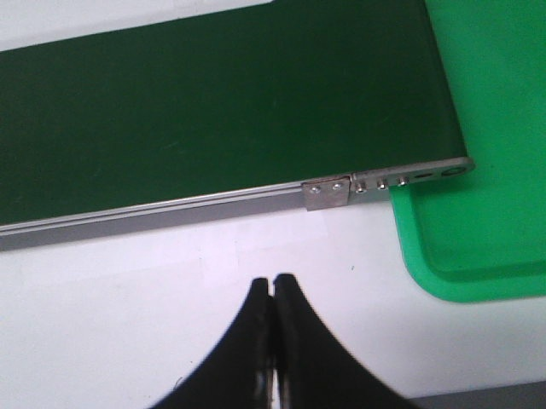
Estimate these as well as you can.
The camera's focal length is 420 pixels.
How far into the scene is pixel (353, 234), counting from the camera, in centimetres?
34.1
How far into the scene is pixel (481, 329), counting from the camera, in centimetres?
30.7
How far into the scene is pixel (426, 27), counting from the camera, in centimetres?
31.0
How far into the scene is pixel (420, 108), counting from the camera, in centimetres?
29.1
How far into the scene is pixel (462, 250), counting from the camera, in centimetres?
32.5
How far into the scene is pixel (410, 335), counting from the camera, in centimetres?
31.2
